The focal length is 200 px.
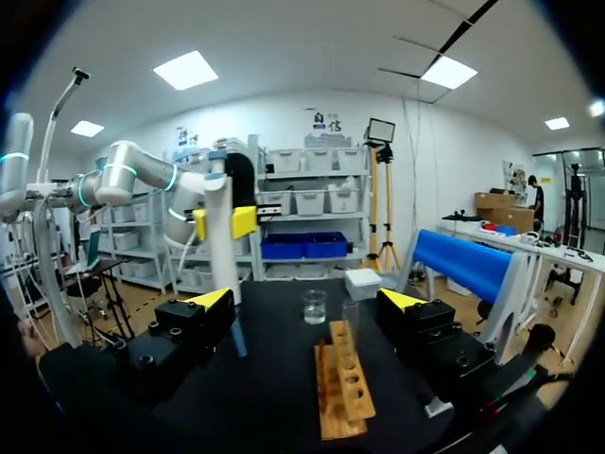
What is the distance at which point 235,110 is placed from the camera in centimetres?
234.1

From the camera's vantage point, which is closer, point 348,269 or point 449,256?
point 449,256

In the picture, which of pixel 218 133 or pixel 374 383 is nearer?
pixel 374 383

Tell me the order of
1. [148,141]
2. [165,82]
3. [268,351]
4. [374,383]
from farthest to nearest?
[148,141] → [165,82] → [268,351] → [374,383]

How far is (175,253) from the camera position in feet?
6.493

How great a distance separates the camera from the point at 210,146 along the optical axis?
2.380 m

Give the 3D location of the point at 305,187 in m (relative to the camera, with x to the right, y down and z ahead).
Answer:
(-0.010, -0.388, 2.306)

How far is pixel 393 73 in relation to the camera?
1762 mm

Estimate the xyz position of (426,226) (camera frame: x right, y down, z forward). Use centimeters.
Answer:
(170.8, 7.8, 247.1)

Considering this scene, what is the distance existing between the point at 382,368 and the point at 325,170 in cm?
176.7

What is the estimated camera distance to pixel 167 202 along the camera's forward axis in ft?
6.881

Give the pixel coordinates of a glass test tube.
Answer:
(350, 317)

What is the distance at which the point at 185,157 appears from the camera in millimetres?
2361

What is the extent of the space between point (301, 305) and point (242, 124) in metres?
2.498

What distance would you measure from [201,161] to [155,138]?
1563 millimetres

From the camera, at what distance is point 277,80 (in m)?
2.042

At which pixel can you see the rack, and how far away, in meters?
(342, 383), 0.209 meters

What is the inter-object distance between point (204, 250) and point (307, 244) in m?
1.156

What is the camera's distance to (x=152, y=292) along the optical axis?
196.8 centimetres

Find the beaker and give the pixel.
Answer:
[314, 305]
